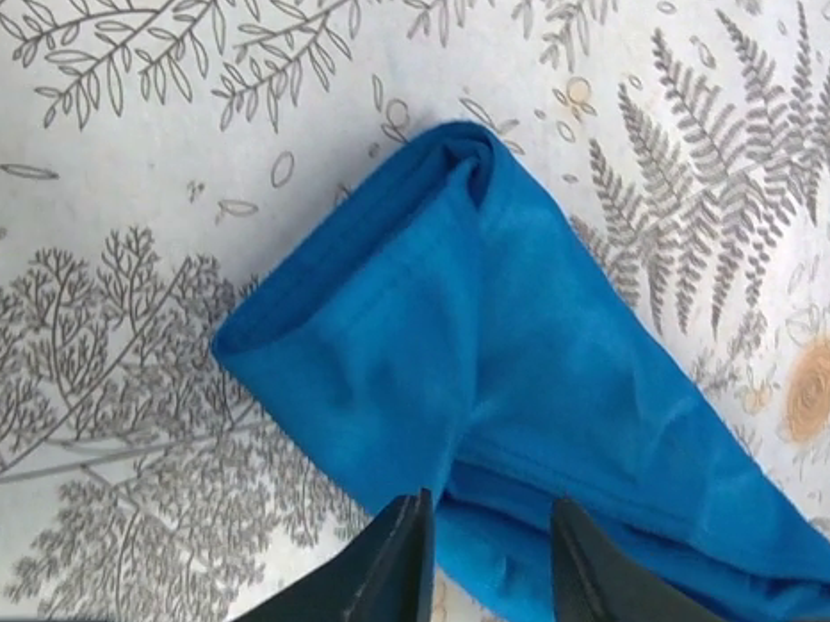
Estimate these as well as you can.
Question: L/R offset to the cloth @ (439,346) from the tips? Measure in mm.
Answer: 10 left

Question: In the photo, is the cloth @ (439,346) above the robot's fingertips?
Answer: yes

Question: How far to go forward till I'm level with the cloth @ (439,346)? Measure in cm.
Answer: 3.4

